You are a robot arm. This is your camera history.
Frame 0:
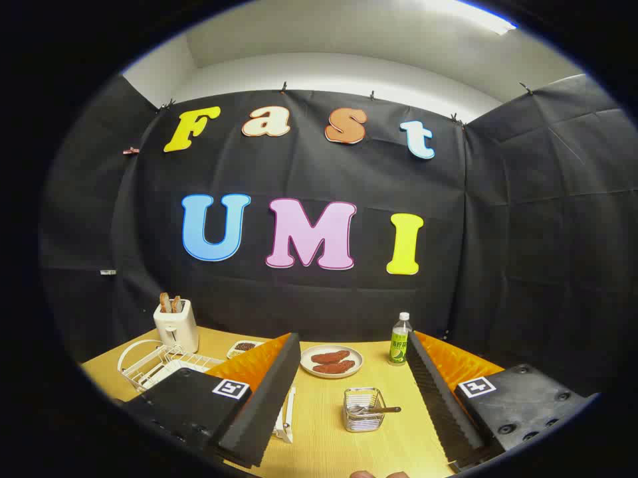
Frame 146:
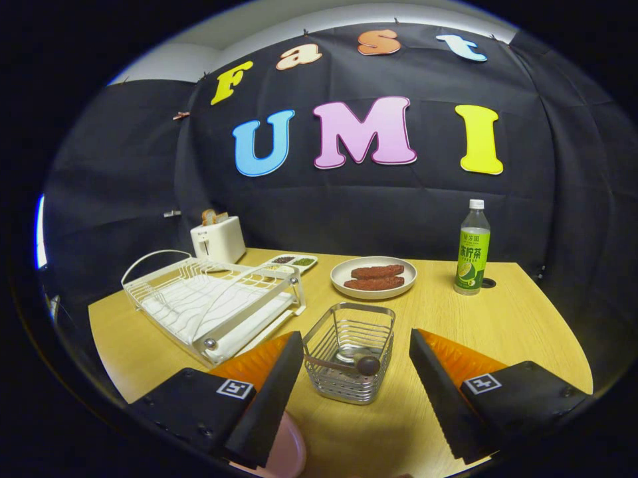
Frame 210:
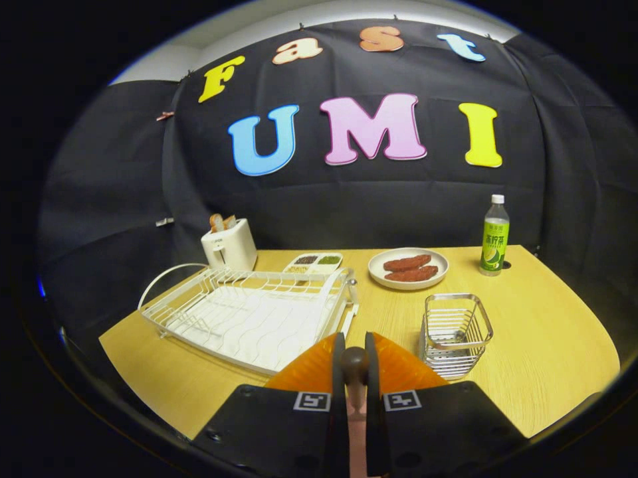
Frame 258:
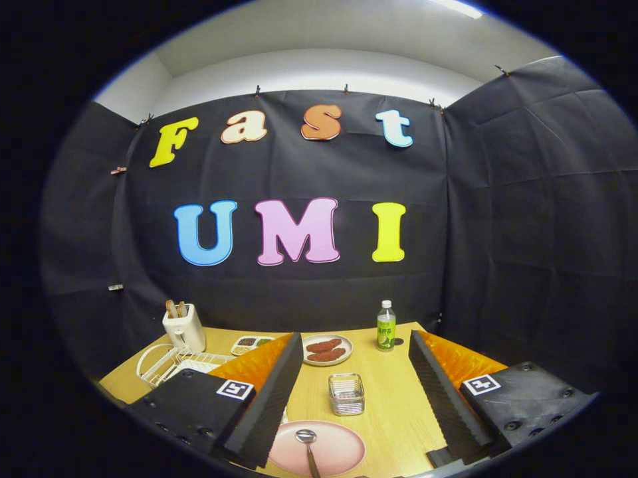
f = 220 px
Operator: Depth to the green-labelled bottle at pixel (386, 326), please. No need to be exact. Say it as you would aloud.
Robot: Twenty-three inches.
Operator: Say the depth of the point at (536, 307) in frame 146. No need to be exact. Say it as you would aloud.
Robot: Nine inches.
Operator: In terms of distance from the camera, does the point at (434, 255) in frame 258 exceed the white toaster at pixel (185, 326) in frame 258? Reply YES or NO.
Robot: YES.
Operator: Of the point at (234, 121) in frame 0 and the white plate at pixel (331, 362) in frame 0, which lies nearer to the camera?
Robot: The white plate at pixel (331, 362) in frame 0.
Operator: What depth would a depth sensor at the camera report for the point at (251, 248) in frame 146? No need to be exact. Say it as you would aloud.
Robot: Thirty-five inches.
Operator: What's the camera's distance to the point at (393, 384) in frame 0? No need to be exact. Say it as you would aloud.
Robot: Seventeen inches.
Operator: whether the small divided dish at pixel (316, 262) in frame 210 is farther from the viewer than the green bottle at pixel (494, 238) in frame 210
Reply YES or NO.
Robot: YES.
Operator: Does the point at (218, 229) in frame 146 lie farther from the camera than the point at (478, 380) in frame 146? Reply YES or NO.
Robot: YES.
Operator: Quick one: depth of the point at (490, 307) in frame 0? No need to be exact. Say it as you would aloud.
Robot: Twenty-seven inches.
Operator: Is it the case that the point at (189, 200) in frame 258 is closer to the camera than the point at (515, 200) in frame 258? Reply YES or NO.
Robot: NO.
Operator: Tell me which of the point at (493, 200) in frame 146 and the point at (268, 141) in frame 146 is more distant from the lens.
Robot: The point at (268, 141) in frame 146.
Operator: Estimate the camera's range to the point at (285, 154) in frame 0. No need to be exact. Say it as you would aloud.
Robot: Thirty-three inches.
